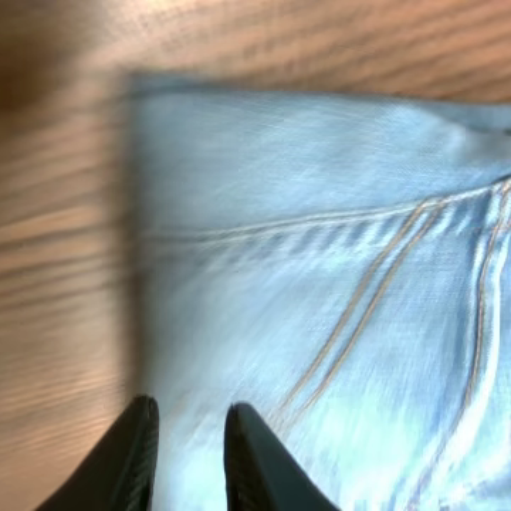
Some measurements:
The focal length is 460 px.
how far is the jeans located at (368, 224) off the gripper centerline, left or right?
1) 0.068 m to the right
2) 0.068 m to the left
1)
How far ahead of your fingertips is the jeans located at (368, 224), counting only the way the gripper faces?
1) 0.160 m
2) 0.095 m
2)
